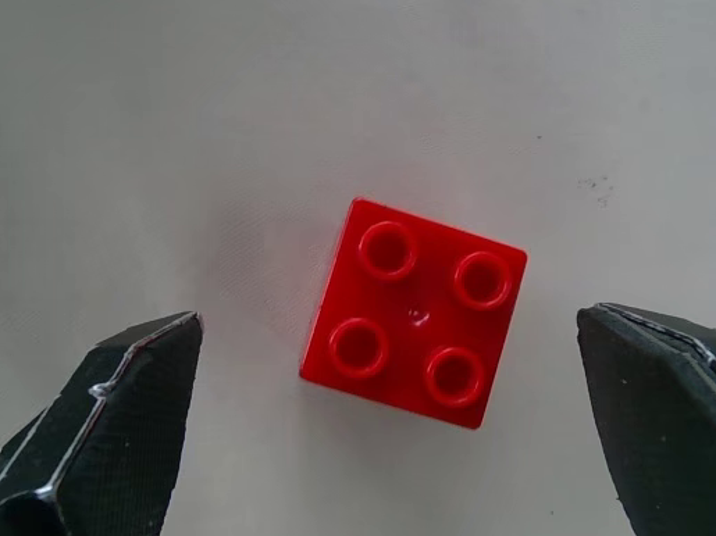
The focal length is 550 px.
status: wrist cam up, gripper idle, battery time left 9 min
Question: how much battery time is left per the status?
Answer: The status says 9 min of battery time left.

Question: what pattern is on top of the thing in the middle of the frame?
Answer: 2x2 hollow round studs

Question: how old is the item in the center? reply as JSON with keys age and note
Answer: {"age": null, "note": "can't tell age from a photo"}

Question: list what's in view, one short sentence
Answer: A red toy brick on a pale surface, with a dark gripper finger on each side.

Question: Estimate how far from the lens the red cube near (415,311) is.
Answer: 10cm

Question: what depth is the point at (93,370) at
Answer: 7cm

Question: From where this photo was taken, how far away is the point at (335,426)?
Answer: 11cm

